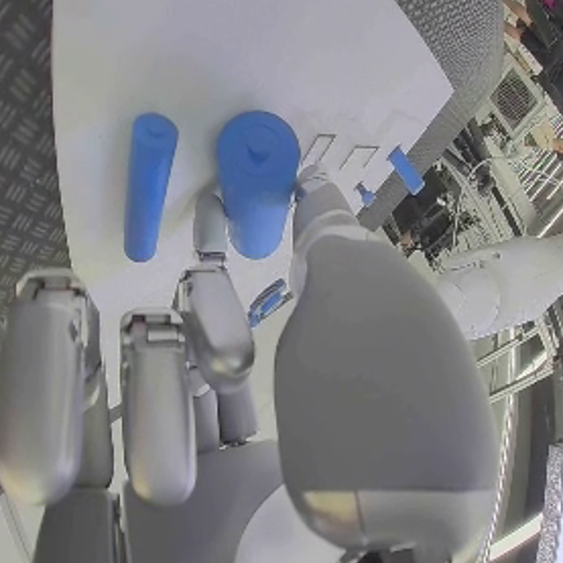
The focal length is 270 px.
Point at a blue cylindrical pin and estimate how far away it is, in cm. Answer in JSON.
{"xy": [151, 139], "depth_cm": 7.1}
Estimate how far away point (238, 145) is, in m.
0.101
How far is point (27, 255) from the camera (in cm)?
8.3
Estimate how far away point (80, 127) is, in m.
0.064
